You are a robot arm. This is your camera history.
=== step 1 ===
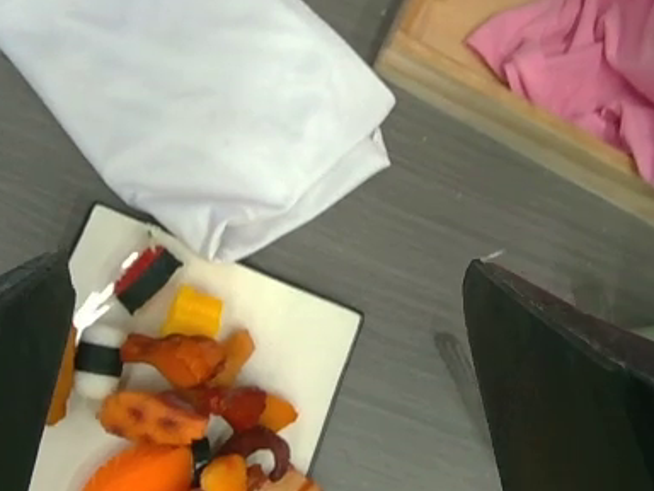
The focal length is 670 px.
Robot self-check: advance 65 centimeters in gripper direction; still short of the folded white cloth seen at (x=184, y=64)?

No.

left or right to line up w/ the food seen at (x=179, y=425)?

Left.

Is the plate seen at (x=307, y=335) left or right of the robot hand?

Right.

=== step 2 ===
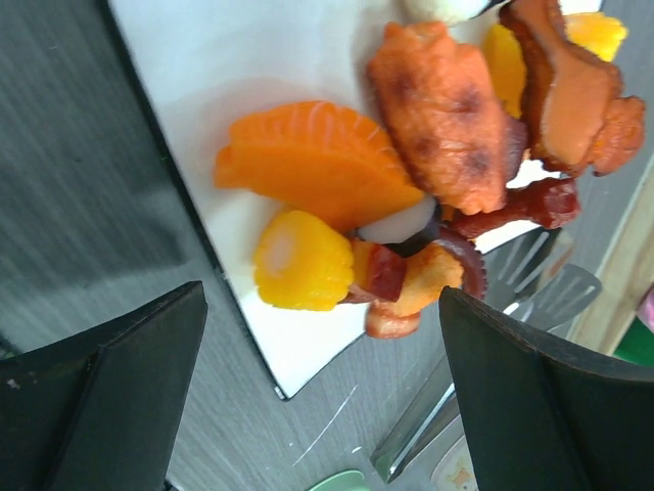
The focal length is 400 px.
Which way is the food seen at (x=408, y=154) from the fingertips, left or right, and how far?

Right by 3.2 centimeters.

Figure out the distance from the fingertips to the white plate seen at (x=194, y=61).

8.6 centimeters.

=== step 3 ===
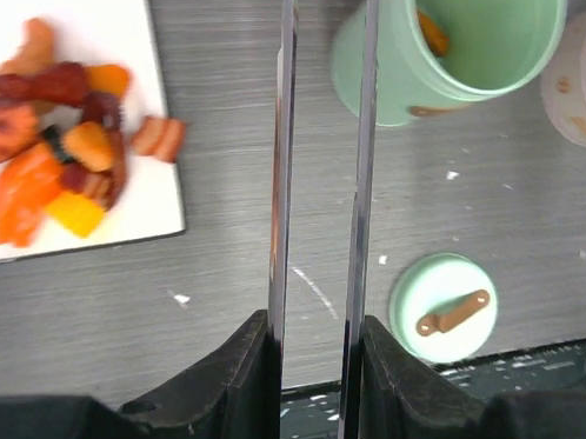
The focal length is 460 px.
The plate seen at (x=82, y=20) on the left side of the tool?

Yes.

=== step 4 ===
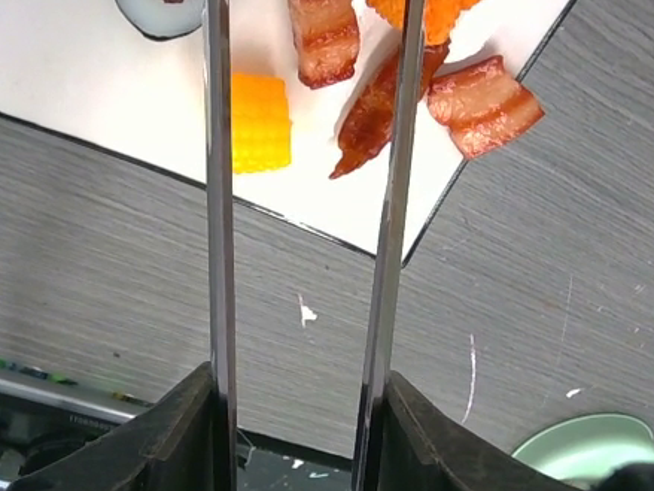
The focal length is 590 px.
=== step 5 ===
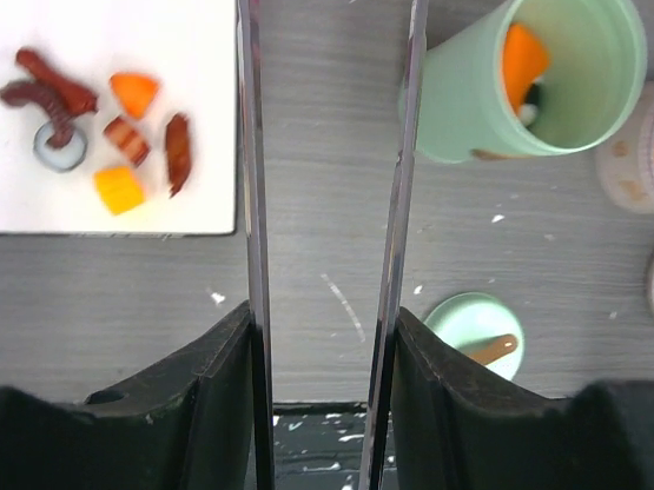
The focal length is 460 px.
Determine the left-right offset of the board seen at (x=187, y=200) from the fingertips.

Left by 11.1 centimeters.

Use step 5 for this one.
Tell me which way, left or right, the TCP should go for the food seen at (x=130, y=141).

Left.

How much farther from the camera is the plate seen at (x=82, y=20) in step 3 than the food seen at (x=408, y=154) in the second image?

19.5 centimeters.

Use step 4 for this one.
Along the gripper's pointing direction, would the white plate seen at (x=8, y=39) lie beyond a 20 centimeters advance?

No.

